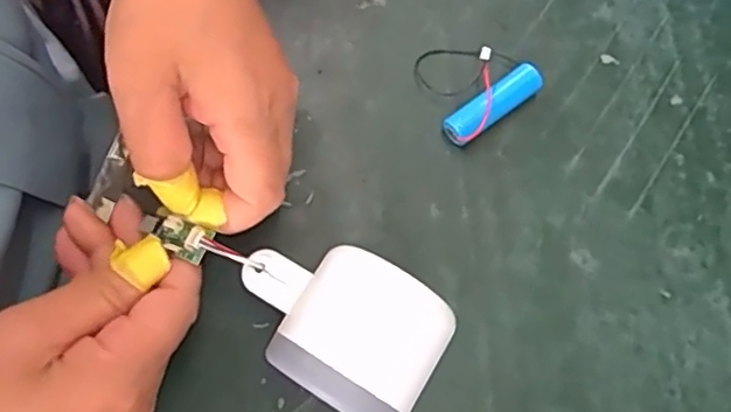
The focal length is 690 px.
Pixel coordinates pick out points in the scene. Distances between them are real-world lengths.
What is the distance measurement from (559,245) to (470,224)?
42mm

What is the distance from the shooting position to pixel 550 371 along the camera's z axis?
1.013ft

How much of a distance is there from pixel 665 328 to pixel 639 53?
0.13 meters

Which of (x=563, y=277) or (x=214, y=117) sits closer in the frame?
(x=214, y=117)

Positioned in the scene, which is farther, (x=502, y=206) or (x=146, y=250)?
(x=502, y=206)

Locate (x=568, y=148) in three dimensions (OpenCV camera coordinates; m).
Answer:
(0.095, -0.027, 0.331)

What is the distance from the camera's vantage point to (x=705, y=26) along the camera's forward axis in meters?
0.34

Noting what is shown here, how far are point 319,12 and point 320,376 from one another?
177mm

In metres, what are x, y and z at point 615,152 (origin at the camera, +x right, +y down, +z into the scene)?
(0.117, -0.026, 0.331)

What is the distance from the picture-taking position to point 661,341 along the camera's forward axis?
1.033 ft

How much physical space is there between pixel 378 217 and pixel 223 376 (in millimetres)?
97

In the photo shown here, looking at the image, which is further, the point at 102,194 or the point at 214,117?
the point at 102,194

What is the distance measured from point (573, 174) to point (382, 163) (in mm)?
90

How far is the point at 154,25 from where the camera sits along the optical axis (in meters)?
0.24

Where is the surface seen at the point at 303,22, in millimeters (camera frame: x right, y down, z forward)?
(-30, -89, 332)

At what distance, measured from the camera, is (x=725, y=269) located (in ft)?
1.06

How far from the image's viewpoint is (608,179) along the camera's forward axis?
328 mm

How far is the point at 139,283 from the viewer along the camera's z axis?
0.27m

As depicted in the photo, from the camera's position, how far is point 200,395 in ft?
0.97

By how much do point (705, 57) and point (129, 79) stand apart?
268mm

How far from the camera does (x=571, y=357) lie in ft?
1.02
